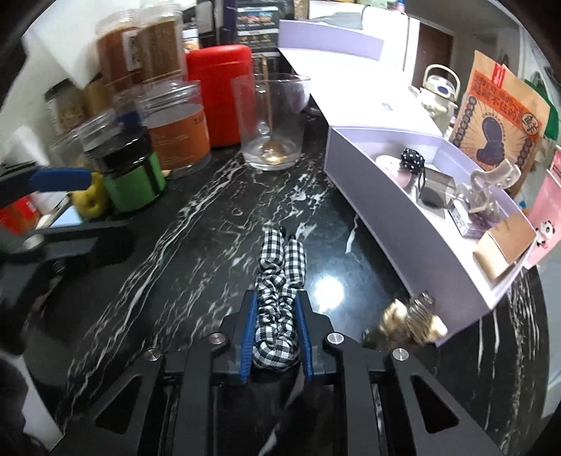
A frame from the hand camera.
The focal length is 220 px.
How far is pixel x=425, y=336 from me, looking through this camera?
(A) 6.6 cm (B) 9.3 cm
Answer: B
Estimate how far from the lens pixel x=226, y=222 is.
(A) 85.7 cm (B) 9.3 cm (C) 40.8 cm (D) 19.4 cm
Answer: D
Which lies at a shorter distance from the camera: pixel x=270, y=414 or pixel x=274, y=101?
(A) pixel x=274, y=101 (B) pixel x=270, y=414
Answer: B
what is distance of pixel x=132, y=161 to the camera
(A) 31.3 cm (B) 16.7 cm (C) 58.5 cm (D) 8.9 cm
Answer: B
So how far away from us is pixel x=283, y=272 in this picture?
(A) 13.2 cm (B) 7.6 cm
Answer: A
What's the distance to pixel x=121, y=360 from the camera position?
(A) 10.8 cm (B) 7.5 cm (C) 5.3 cm
Answer: A
Estimate how far pixel x=121, y=360 lies from pixel x=132, y=161 in the physical scene.
(A) 17.6 cm (B) 38.5 cm (C) 57.1 cm (D) 26.0 cm
Answer: A
